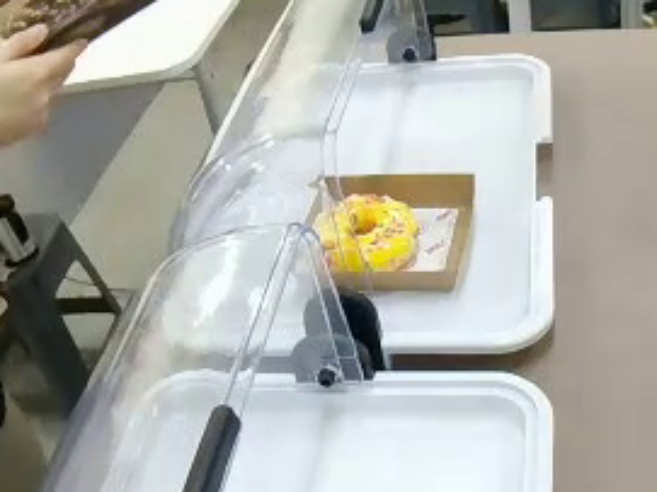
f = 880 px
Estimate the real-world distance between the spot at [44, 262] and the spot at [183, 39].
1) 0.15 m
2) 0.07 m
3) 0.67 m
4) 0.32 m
3)
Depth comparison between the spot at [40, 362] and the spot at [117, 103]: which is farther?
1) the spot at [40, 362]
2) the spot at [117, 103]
2)
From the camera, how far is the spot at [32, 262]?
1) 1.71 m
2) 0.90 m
1)
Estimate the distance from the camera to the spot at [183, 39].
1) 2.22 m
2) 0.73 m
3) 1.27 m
3)
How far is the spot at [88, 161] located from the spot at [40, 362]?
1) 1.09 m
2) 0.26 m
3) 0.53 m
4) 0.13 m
1)
